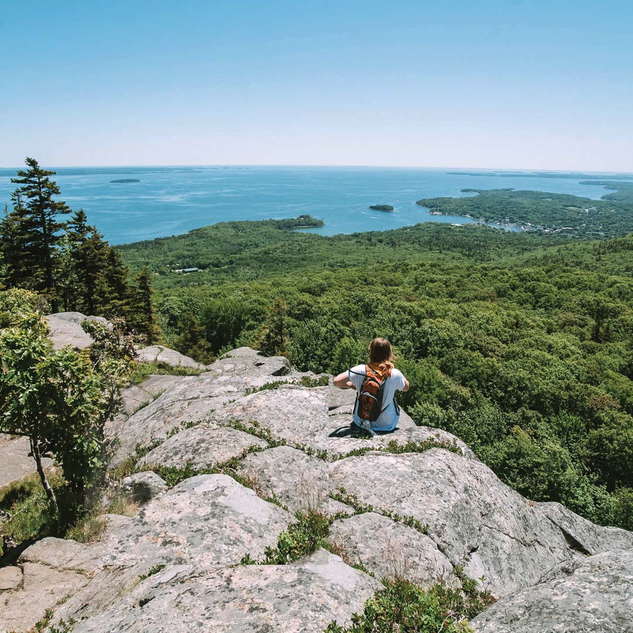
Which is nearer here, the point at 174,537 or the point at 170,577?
the point at 170,577

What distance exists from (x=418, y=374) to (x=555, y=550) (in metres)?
14.9

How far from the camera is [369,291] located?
165 feet

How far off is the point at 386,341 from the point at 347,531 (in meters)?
3.39

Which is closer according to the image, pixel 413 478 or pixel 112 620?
pixel 112 620

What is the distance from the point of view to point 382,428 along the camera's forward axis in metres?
8.50

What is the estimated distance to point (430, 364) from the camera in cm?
2717

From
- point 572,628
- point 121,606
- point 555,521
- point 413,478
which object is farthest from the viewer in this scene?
point 555,521

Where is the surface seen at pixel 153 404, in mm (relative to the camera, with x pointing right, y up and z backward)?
(-5358, -2887, -11898)

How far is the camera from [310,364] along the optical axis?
88.1ft

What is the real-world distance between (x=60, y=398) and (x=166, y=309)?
48.8 meters

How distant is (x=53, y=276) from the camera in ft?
104

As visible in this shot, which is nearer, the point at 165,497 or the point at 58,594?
the point at 58,594

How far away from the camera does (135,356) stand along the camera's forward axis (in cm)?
950

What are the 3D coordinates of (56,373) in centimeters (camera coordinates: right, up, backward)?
(-410, -90, -570)

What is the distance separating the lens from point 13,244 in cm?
2714

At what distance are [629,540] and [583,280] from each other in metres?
55.0

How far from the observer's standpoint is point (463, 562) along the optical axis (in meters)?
5.95

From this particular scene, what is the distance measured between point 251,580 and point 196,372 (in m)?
17.9

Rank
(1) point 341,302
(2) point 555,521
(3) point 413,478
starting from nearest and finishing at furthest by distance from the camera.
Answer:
1. (3) point 413,478
2. (2) point 555,521
3. (1) point 341,302

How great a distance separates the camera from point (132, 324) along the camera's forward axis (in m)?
29.3

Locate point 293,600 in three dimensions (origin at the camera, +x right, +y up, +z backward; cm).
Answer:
(-24, -301, -383)

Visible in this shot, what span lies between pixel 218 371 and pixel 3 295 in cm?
934
